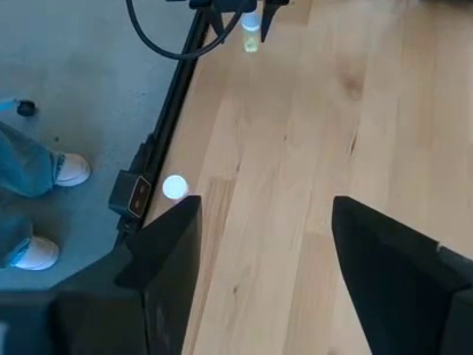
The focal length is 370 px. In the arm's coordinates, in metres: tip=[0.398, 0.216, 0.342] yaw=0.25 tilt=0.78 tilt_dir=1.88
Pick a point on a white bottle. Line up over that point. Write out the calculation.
White bottle: at (250, 38)
Where the gripper would land: (260, 283)
Offset right in the image: about -0.003 m
Offset up in the image: about 0.320 m
Image right, in the arm's axes = (cos(yaw), sin(yaw)) = (cos(0.25), sin(0.25)) = (0.969, 0.247)
Image up, in the arm's axes = (-sin(yaw), cos(yaw)) = (-0.247, 0.969)
Move = offset right * image right + offset up * image up = -0.003 * (0.969, 0.247) + 0.320 * (-0.247, 0.969) = (-0.082, 0.309) m
Target = tip + move = (0.398, 0.216) + (-0.082, 0.309) = (0.316, 0.525) m
Distance to move = sqrt((-0.082)^2 + 0.309^2) = 0.320 m
Lined up before the move (within 0.02 m)? 0.320 >= 0.02, so no
